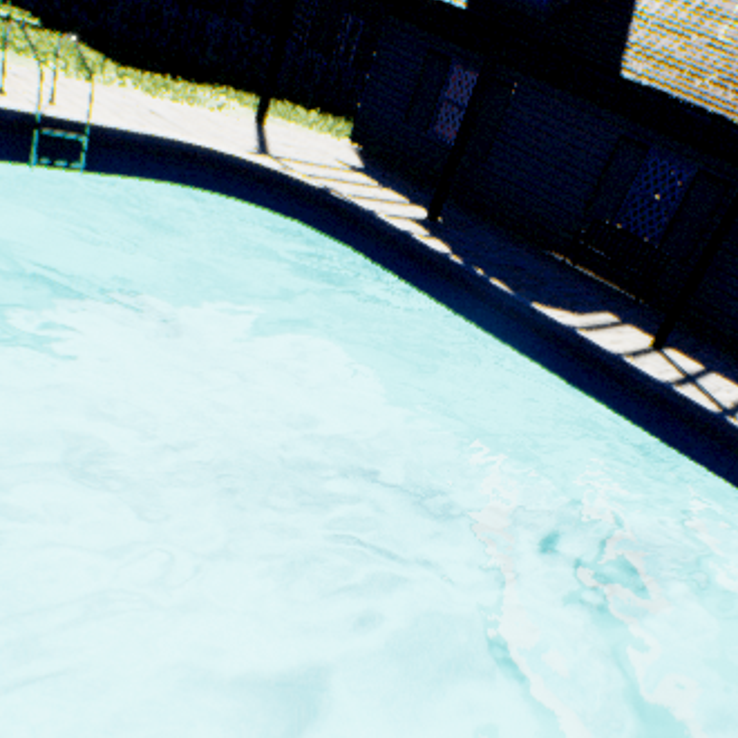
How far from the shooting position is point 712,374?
11041 millimetres

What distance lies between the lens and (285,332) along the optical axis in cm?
1328

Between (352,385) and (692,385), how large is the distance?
5389 mm

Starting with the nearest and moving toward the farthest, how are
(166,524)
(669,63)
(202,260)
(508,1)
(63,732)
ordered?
1. (63,732)
2. (166,524)
3. (202,260)
4. (669,63)
5. (508,1)

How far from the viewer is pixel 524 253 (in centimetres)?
1421

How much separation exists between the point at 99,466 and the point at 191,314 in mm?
4877

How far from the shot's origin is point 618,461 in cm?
987

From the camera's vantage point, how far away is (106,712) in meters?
5.39

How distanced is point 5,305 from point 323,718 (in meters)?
7.70

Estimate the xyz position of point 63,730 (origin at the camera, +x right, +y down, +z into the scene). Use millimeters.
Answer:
(-2233, 2682, 5164)

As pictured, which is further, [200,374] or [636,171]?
[636,171]

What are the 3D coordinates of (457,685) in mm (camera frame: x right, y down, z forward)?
(890, 3176, 6724)

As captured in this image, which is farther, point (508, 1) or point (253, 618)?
point (508, 1)

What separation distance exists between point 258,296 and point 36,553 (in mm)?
7387

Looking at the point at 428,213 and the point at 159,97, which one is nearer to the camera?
the point at 428,213

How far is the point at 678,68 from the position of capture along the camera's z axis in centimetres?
1400

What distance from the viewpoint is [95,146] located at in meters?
11.0

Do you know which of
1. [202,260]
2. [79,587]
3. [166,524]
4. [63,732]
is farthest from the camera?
[202,260]

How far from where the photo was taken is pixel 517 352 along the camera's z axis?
422 inches

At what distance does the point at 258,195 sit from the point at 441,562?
717 cm

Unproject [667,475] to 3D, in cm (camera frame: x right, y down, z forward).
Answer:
(414, 149, 944)

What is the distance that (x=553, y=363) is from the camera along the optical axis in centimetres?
1037

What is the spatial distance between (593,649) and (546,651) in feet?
1.63
